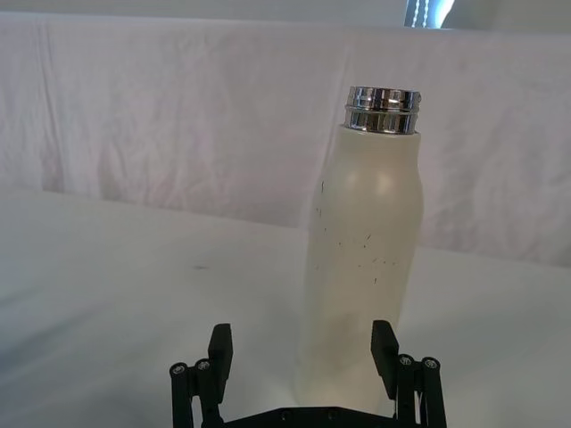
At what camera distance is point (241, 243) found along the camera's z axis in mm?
530

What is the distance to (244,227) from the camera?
1.947ft

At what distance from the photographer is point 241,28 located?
1.758 ft

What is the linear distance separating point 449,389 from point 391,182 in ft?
0.66

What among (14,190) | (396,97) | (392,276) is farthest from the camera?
(14,190)

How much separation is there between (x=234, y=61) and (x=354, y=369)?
1.620 feet

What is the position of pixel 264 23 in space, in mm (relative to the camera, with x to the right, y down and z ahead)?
(-36, -297, 528)

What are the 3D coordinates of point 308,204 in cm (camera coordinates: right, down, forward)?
(3.4, -2.6, 61.1)

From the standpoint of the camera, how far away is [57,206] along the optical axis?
0.63 m

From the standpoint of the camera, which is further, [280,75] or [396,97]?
[280,75]

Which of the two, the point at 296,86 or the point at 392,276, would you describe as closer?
the point at 392,276

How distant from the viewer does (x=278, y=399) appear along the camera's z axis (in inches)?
10.55

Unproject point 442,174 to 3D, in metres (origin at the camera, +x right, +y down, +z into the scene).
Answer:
(0.240, -0.071, 0.548)

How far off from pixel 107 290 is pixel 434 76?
514 millimetres

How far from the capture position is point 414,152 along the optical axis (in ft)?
0.66

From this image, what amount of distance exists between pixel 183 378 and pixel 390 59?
50.8 cm

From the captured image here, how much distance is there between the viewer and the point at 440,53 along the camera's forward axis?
0.49 meters

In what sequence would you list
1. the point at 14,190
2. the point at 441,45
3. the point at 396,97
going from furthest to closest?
the point at 14,190
the point at 441,45
the point at 396,97

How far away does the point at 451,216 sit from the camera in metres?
0.57

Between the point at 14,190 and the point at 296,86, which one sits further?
the point at 14,190

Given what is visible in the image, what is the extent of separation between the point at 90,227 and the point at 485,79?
24.84 inches

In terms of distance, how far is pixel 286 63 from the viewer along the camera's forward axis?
1.767 feet

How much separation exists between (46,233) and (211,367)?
0.50 m
